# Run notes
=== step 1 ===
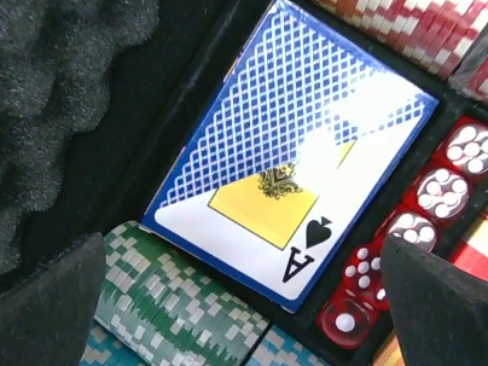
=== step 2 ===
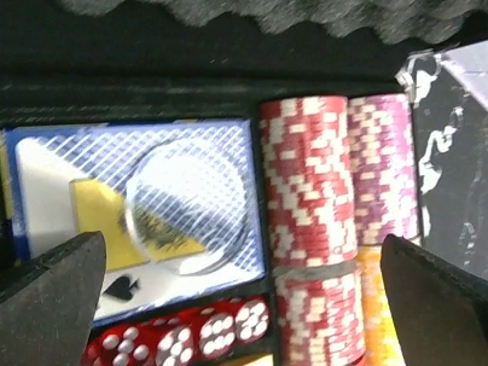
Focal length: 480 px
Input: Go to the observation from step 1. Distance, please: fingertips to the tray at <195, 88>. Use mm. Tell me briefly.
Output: From the fingertips, the distance to the tray at <195, 88> comes to 58 mm.
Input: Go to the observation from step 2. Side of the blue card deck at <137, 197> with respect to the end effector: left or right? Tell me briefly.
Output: To line up with the blue card deck at <137, 197>, the gripper must shift left.
